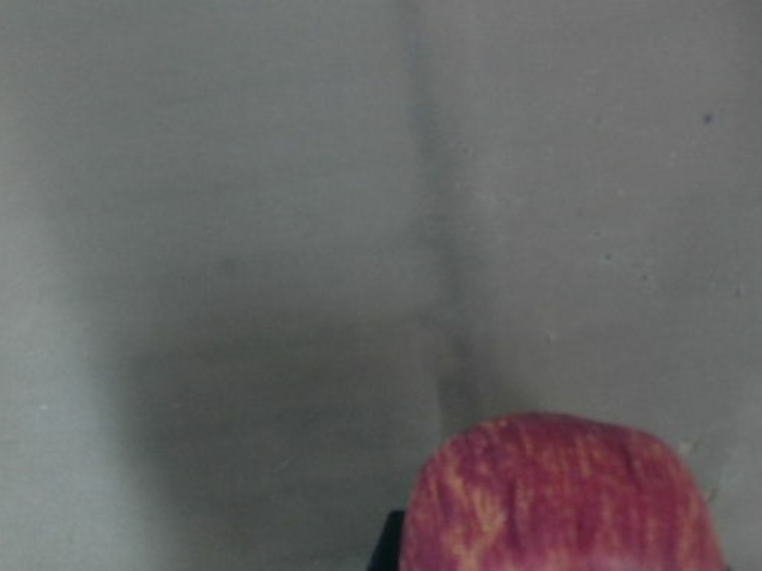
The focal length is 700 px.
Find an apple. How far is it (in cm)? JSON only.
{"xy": [561, 558], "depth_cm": 10.7}
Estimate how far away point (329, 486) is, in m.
0.166
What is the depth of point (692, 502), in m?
0.123
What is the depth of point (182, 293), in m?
0.156
